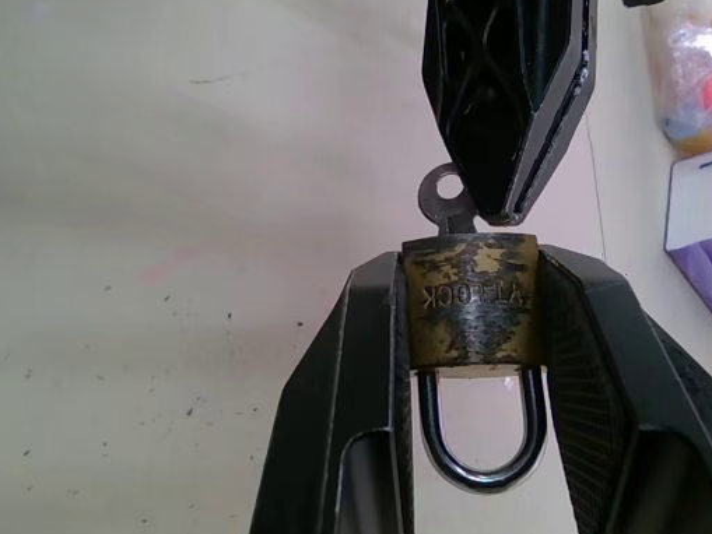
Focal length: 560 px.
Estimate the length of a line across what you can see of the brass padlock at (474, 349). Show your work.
True size ≈ 5.2 cm
Edges: (467, 195), (482, 491)
Size in pixels = sqrt((482 - 467)^2 + (491 - 195)^2) = 296 px
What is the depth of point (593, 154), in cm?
33.1
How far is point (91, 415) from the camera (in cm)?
13.0
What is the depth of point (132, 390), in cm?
13.7
